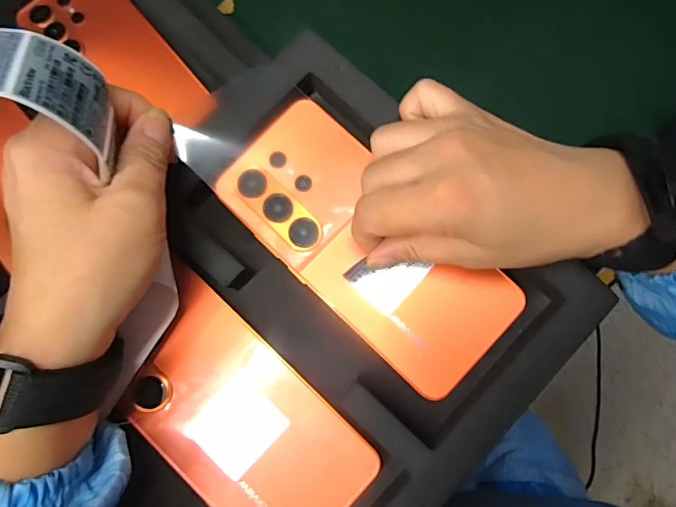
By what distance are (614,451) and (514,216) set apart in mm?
638

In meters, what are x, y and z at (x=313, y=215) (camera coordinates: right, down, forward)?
(-0.013, -0.021, 0.243)

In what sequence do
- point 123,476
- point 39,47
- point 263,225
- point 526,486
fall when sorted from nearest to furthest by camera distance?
point 39,47
point 123,476
point 263,225
point 526,486

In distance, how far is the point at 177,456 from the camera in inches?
9.26

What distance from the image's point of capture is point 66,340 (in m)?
0.173

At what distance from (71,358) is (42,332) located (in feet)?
0.047

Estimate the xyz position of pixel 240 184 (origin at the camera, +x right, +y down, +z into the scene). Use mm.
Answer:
(-53, -38, 246)

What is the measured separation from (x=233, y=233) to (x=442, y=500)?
175 millimetres

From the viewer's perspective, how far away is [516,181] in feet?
0.594

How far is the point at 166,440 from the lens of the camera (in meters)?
0.236

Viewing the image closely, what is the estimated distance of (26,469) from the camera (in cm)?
17.8

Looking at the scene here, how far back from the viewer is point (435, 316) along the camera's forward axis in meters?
0.236

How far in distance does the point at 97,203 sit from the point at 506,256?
0.169 meters

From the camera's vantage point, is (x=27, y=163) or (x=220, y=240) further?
(x=220, y=240)

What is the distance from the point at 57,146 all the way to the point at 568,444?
44.17 inches

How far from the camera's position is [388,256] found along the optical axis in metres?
0.221

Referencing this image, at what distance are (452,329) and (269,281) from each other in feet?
0.344

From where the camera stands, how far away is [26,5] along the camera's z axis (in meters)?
0.350

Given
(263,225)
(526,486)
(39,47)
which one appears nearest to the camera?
(39,47)

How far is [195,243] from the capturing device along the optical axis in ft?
0.774

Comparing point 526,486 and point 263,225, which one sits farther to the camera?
point 526,486

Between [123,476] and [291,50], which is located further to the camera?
[291,50]

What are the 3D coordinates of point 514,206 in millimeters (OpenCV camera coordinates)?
(73, -19, 177)
